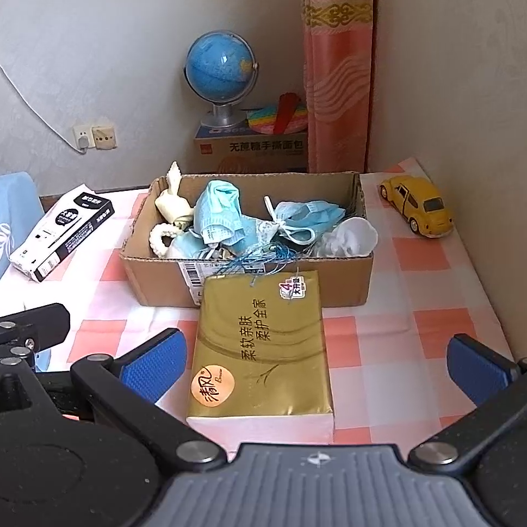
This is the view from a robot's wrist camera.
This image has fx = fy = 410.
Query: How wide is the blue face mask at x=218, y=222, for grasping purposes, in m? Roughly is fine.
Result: 0.04
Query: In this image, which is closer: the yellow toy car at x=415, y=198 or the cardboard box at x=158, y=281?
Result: cardboard box
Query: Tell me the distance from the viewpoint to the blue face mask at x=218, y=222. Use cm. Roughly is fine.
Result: 35
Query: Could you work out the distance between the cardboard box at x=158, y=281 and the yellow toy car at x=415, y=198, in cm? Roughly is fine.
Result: 29
